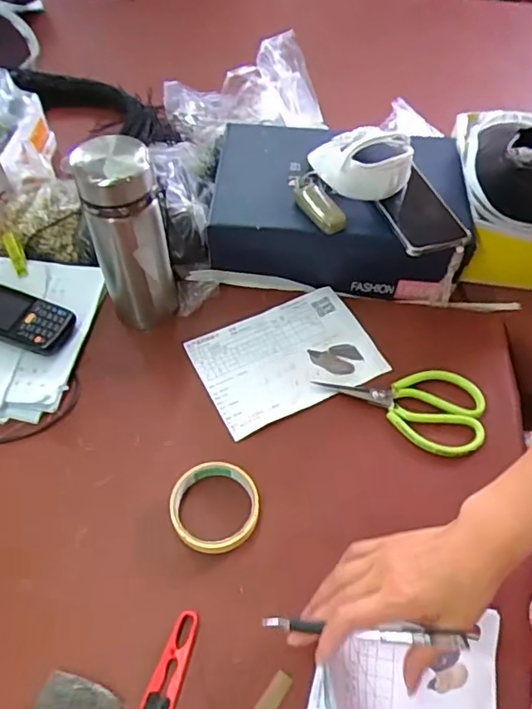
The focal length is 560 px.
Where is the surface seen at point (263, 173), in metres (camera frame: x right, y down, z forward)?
(-0.003, -0.232, 0.714)

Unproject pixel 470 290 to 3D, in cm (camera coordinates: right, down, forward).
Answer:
(27.4, -8.6, 74.7)

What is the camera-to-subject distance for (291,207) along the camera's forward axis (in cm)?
69.3

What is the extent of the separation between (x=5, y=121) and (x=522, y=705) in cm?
93.4

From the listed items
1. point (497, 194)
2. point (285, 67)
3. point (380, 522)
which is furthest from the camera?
point (285, 67)

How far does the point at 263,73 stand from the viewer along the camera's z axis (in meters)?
0.84

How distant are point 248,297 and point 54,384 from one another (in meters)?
0.26

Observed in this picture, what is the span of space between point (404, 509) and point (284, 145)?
19.16 inches

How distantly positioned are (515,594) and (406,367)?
0.27 m

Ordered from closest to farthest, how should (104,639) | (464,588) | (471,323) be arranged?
1. (464,588)
2. (104,639)
3. (471,323)

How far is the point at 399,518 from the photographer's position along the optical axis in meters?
0.56

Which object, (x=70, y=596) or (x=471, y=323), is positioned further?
(x=471, y=323)

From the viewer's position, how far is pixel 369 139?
0.65 meters

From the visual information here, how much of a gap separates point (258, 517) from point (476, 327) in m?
0.38

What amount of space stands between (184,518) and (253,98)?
0.63 m

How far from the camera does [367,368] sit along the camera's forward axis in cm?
66.2

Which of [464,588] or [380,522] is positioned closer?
[464,588]

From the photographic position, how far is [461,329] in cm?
71.1

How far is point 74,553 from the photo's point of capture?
0.53m

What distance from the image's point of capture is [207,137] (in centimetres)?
88.7

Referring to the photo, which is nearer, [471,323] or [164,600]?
[164,600]

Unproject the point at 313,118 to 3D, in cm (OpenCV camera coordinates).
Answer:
(7.5, -37.2, 87.5)

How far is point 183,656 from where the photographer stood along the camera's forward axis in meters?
0.48
